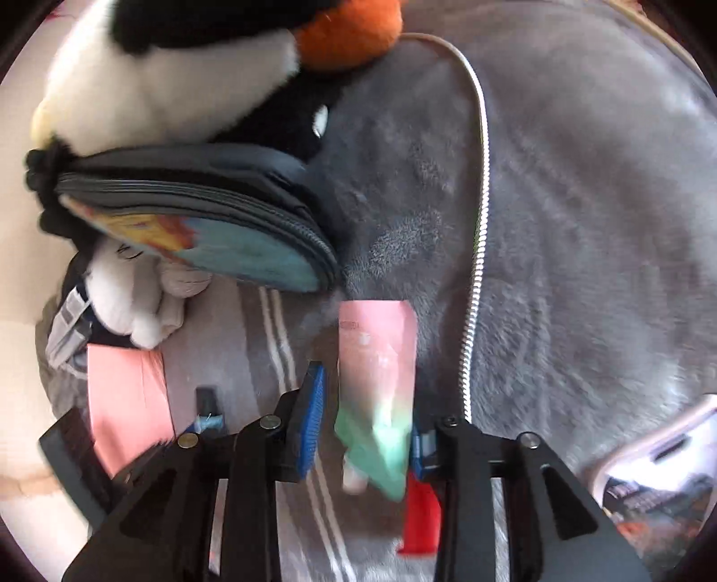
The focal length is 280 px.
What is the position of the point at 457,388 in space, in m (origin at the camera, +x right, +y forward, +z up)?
(0.043, 0.106, -0.038)

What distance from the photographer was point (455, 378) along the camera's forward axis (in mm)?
107

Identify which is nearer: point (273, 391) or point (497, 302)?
point (497, 302)

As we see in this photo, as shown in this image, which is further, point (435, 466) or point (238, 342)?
point (238, 342)

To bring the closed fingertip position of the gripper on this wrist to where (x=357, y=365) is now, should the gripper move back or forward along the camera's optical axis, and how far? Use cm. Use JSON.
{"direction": "back", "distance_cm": 2.5}

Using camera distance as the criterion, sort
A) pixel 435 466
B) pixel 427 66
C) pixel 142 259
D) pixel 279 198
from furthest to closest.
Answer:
pixel 142 259, pixel 427 66, pixel 279 198, pixel 435 466

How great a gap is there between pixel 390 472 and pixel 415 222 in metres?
0.109

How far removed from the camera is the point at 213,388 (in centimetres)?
21.6

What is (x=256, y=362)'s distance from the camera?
0.181m

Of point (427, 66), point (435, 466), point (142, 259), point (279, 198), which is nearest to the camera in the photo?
point (435, 466)

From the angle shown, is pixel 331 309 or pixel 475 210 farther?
pixel 331 309

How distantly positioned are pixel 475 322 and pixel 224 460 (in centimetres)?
10.4

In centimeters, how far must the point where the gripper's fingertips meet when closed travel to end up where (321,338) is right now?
3.2

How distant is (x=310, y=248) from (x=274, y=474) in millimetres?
81

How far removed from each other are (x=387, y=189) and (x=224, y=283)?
16.1 centimetres

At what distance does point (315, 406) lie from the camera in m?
0.095

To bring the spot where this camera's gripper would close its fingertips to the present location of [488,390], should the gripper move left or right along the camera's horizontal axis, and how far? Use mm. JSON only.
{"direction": "right", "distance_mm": 53}

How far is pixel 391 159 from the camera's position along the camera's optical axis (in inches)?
5.43

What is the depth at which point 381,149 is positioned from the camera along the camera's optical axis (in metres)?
0.142

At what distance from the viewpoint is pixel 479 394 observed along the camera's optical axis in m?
0.100

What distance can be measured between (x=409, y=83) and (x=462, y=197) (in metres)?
0.095

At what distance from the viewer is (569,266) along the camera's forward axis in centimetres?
8.5

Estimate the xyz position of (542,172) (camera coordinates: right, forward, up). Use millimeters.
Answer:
(82, 92, 55)

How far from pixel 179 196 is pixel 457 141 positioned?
127mm

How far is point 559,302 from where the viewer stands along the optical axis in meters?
0.086

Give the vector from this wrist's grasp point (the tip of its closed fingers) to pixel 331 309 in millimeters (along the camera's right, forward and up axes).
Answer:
(-14, 19, 30)

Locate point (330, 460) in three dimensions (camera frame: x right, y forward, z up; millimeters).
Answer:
(-14, 135, -91)
